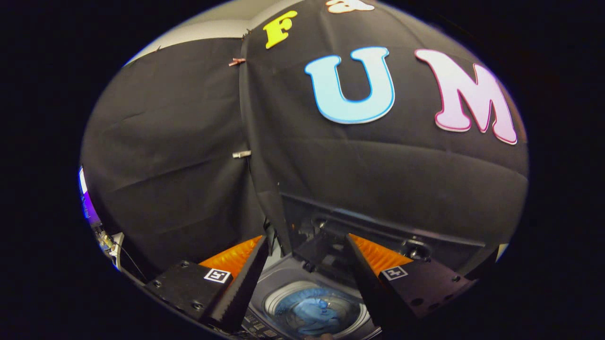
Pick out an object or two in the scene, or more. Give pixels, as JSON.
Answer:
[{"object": "washing machine", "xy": [283, 276]}]

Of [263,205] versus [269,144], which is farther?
[263,205]

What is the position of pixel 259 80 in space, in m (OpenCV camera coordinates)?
(-0.261, -0.595, 0.657)

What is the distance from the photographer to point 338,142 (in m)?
0.515

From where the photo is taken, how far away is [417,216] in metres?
0.399

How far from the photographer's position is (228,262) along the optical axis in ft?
0.285

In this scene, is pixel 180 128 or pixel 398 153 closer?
pixel 398 153

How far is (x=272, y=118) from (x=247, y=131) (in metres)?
0.224

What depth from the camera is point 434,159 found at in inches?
12.64

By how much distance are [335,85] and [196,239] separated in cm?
111.6

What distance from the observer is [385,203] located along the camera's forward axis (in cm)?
46.9

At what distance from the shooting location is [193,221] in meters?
0.666

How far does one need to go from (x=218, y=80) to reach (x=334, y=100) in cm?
73.9

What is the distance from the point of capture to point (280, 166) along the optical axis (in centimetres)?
76.8

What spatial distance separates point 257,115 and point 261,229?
839mm

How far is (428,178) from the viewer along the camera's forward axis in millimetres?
347

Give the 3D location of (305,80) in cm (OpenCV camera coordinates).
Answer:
(-0.7, -42.8, 49.6)

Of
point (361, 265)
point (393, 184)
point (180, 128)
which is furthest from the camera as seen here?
point (180, 128)
